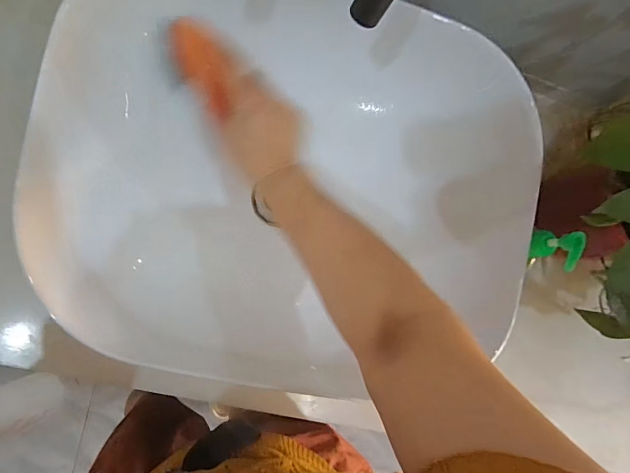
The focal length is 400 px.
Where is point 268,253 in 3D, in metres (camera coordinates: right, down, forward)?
(-0.060, 0.022, 0.475)

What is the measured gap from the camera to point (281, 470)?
337 mm

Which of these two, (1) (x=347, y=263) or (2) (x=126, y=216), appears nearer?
(1) (x=347, y=263)

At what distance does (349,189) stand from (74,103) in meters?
0.342

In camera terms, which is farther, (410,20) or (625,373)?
(625,373)

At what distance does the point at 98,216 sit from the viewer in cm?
36.5

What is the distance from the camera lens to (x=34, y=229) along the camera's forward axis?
30.4cm

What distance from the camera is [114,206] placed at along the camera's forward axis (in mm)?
380

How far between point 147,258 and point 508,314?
0.396 meters

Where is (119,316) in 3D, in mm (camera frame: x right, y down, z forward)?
(-197, 80, 366)

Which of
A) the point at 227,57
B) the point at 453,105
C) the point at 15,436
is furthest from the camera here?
the point at 15,436

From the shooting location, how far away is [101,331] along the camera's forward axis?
1.131 feet

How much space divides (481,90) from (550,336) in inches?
15.62

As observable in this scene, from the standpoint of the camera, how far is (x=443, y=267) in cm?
50.6

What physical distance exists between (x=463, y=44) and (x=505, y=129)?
4.07 inches

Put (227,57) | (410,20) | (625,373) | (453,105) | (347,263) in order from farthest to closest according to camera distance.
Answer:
(625,373) > (453,105) > (410,20) > (227,57) > (347,263)

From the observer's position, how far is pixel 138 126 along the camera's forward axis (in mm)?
395

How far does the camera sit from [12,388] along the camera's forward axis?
0.314m

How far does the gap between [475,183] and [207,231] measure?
312 millimetres

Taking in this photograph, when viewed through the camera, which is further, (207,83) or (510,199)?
(510,199)

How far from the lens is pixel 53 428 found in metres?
1.052

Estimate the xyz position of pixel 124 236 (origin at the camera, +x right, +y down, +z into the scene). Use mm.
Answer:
(-201, 0, 389)

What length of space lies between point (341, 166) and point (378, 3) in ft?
0.848
